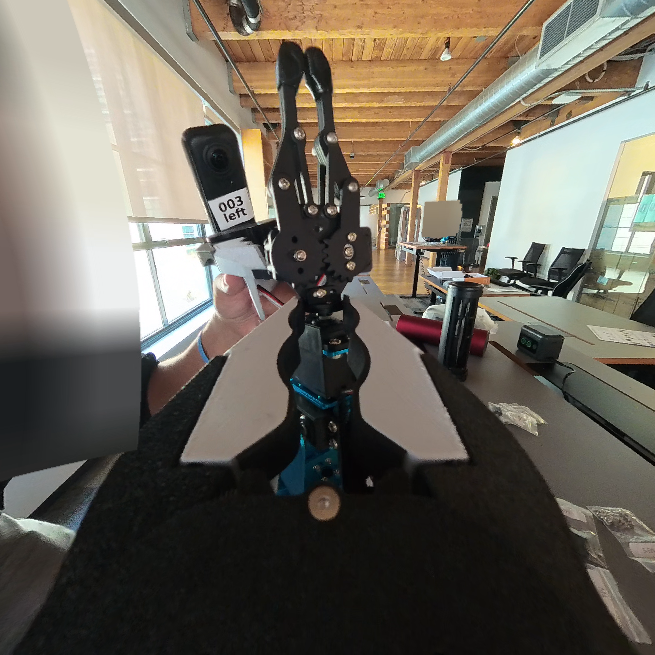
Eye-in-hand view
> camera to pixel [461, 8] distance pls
approx. 260.8 cm
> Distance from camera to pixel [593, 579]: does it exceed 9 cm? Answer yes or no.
yes
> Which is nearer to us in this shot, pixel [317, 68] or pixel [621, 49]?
pixel [317, 68]
